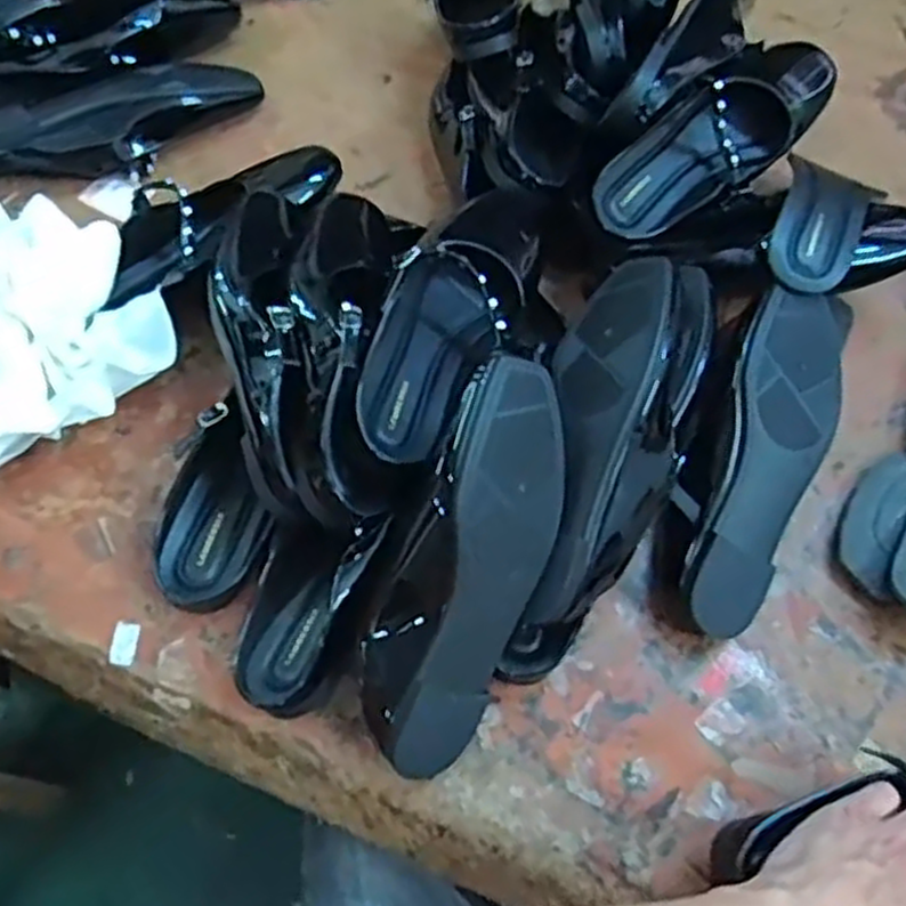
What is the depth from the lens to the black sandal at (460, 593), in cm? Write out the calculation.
Edges: (548, 370), (385, 759)
True span across the line of sight ≈ 23.4 cm
Span in pixels = √((548 - 385)² + (759 - 370)²) = 422 px
Focal length ≈ 880 px
Depth = focal length · true span / span in pixels = 880 · 23.4 / 422 = 48.8 cm
